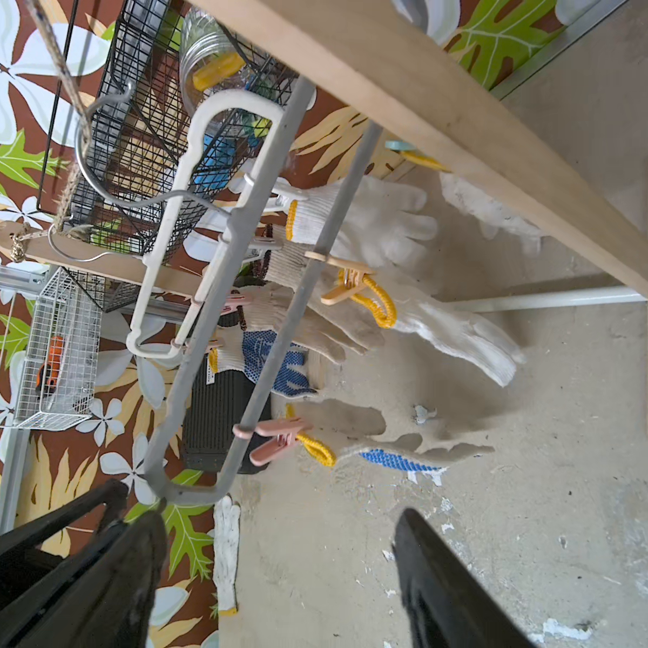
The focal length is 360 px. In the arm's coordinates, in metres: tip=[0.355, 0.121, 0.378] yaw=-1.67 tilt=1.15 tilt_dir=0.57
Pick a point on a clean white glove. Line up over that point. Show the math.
Clean white glove: pixel (491, 223)
Spot straight below the gripper: (641, 484)
Offset right in the picture ~ -0.065 m
Offset up in the picture ~ 0.261 m
Picture right, in the arm's axes = (cos(yaw), sin(yaw)) = (cos(-1.67), sin(-1.67)) = (-0.099, -0.995)
Picture up, in the arm's axes = (-sin(yaw), cos(yaw)) = (0.995, -0.099)
Move = offset right * picture right + offset up * picture up = -0.065 * (-0.099, -0.995) + 0.261 * (0.995, -0.099) = (0.266, 0.039) m
New position = tip + move = (0.355, 0.121) + (0.266, 0.039) = (0.621, 0.160) m
Length of the move = sqrt(0.266**2 + 0.039**2) = 0.269 m
Lined up before moving (within 0.02 m)? 0.269 >= 0.02, so no
